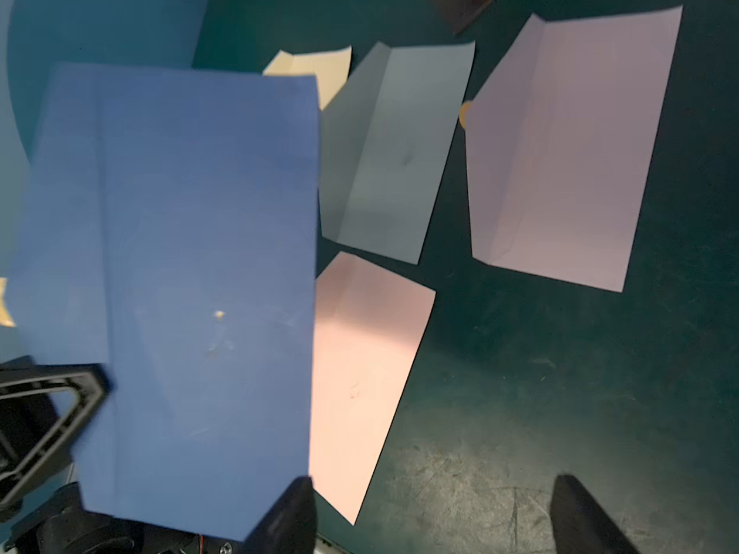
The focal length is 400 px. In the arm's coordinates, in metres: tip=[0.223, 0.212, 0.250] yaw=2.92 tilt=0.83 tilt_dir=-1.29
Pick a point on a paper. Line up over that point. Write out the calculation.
Paper: at (563, 114)
Going straight down, the gripper lands at: (574, 421)
Offset right in the picture ≈ 0.010 m (measured parallel to the ground, though from here the point appears left of the landing spot)
Offset up in the picture ≈ 0.241 m
Picture right, in the arm's axes = (cos(yaw), sin(yaw)) = (cos(2.92), sin(2.92)) = (-0.976, 0.220)
Picture up, in the arm's axes = (-sin(yaw), cos(yaw)) = (-0.220, -0.976)
Move = offset right × picture right + offset up × picture up = 0.010 × (-0.976, 0.220) + 0.241 × (-0.220, -0.976) = (-0.063, -0.233) m
Target = tip + move = (0.223, 0.212) + (-0.063, -0.233) = (0.160, -0.021) m
Length of the move = √((-0.063)² + (-0.233)²) = 0.241 m
Lined up to begin with (within 0.02 m)? 0.241 ≥ 0.02, so no
